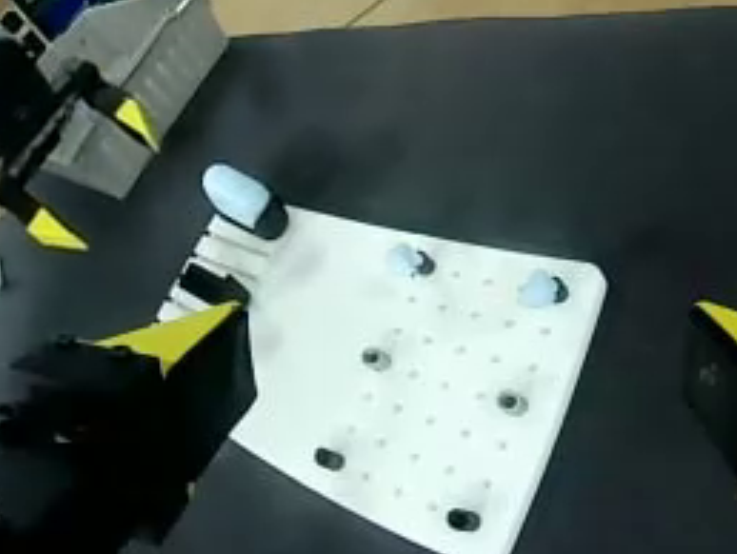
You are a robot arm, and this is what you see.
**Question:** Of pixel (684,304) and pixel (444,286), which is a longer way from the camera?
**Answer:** Pixel (444,286).

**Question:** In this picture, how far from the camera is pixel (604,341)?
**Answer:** 27.3 centimetres.

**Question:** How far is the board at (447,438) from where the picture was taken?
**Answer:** 28.8 centimetres.

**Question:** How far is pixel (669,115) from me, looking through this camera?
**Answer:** 30.3 centimetres.

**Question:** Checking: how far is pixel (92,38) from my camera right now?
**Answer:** 78.1 centimetres.

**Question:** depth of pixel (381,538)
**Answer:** 28.7 centimetres.

